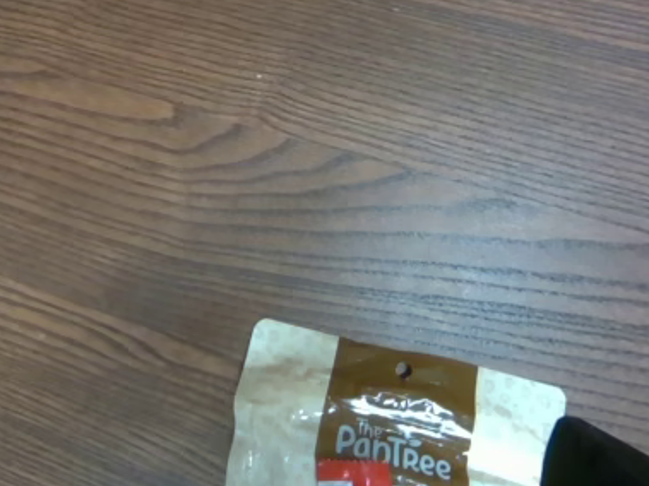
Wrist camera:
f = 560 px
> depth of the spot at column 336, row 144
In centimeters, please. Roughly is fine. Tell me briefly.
Looking through the camera, the spot at column 336, row 144 is about 30 cm away.
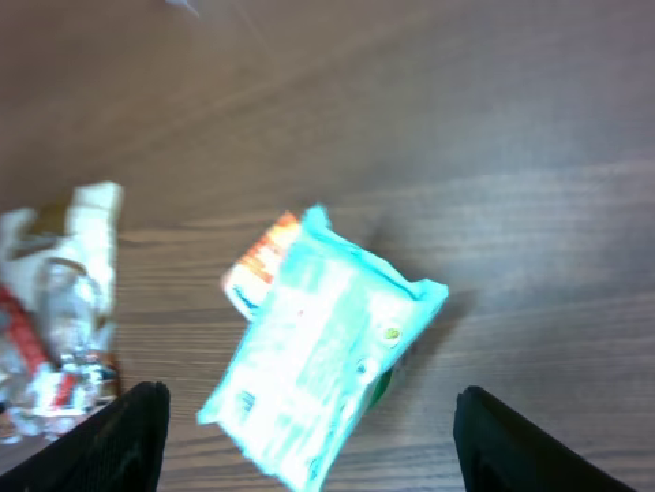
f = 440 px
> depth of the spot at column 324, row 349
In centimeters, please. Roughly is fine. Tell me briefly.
Looking through the camera, the spot at column 324, row 349 is about 20 cm away.
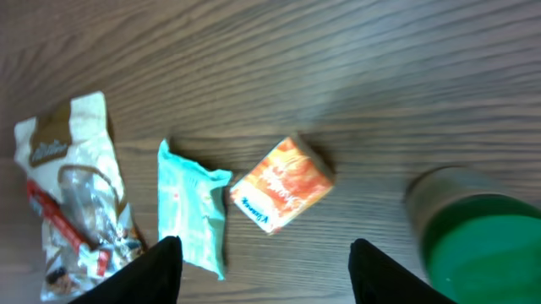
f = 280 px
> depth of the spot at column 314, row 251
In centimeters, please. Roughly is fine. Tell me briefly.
Looking through the camera, the spot at column 314, row 251 is about 25 cm away.
